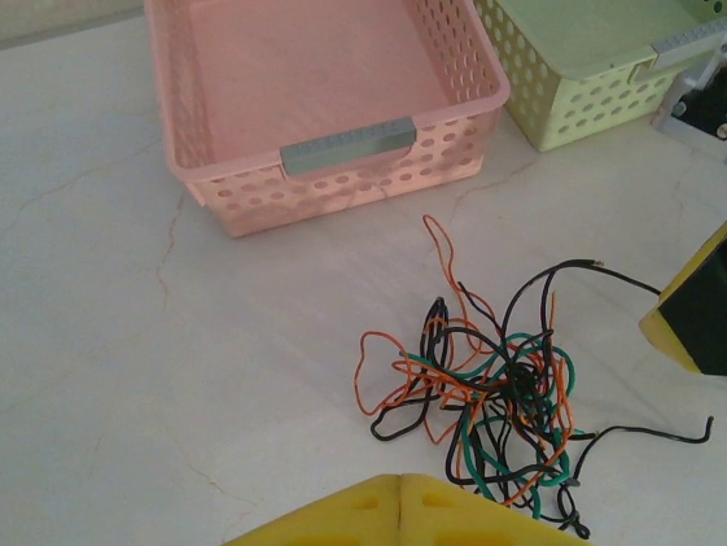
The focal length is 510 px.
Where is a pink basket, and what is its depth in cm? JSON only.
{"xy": [307, 109], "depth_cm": 40.9}
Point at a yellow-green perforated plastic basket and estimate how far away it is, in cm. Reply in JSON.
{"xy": [592, 65], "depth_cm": 31.4}
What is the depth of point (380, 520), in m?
0.074
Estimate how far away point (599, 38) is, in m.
0.427
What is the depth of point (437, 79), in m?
0.415
